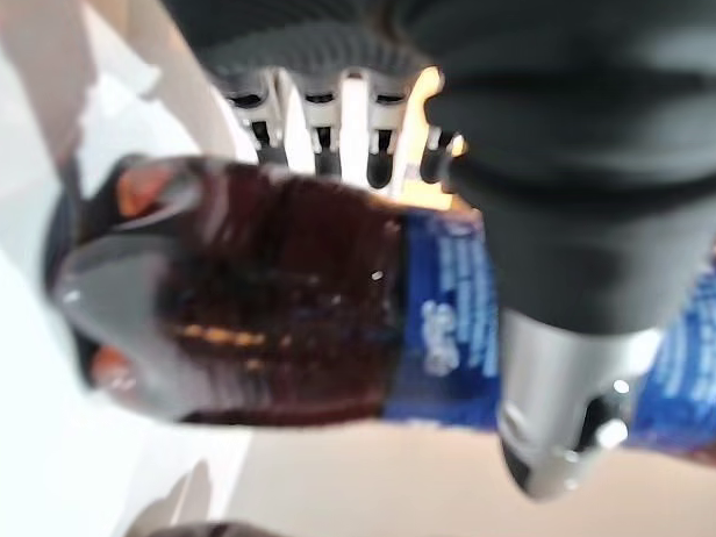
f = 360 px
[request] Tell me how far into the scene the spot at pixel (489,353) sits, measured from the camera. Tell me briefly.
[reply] 9.6 cm or so.
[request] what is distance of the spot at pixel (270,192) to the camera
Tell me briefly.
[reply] It's about 10.7 cm away.
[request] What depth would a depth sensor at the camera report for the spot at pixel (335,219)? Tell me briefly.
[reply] The camera is 10.6 cm from the spot at pixel (335,219).
